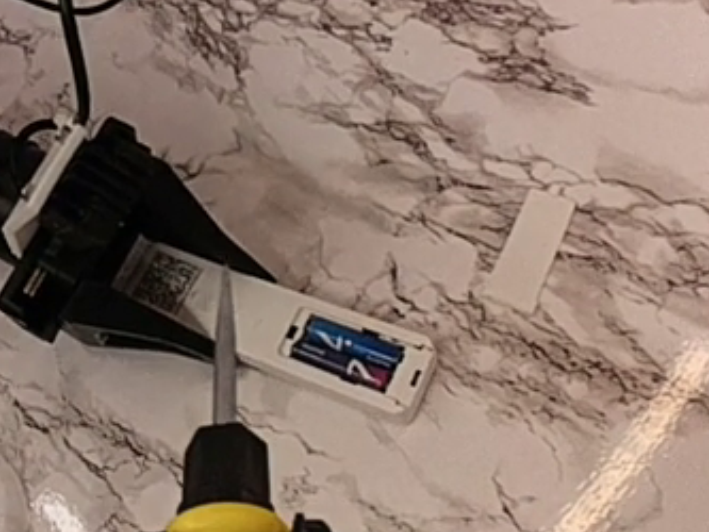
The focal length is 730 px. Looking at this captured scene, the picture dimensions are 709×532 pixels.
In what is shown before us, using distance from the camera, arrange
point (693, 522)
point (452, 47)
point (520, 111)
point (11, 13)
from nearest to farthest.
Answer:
point (693, 522) < point (520, 111) < point (452, 47) < point (11, 13)

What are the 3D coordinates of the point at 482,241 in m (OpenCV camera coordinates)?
(0.060, -0.011, 0.342)

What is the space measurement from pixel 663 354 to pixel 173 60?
339mm

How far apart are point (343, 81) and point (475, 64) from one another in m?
0.076

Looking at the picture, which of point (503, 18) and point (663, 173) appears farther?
point (503, 18)

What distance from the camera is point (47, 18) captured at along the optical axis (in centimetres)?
51.4

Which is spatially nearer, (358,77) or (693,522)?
(693,522)

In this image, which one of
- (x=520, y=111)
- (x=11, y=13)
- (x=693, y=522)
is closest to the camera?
(x=693, y=522)

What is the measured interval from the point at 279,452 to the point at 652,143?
0.753 ft

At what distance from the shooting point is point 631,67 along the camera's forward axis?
14.54 inches

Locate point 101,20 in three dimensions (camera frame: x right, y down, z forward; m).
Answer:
(-0.183, -0.180, 0.494)

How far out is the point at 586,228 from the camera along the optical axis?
33.2cm

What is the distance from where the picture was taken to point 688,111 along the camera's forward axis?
348 millimetres

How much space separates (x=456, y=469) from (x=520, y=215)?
12.1 cm

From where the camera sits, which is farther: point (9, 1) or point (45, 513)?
point (9, 1)

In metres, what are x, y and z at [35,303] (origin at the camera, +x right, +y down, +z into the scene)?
(-0.133, 0.018, 0.289)

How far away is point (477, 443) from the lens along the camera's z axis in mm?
297

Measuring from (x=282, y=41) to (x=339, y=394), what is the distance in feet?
0.778

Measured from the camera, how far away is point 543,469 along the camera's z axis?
0.287 metres

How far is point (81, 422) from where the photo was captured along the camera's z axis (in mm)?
338

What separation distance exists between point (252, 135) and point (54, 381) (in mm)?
174

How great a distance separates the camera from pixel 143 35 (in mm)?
472

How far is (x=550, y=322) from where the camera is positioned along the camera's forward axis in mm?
316
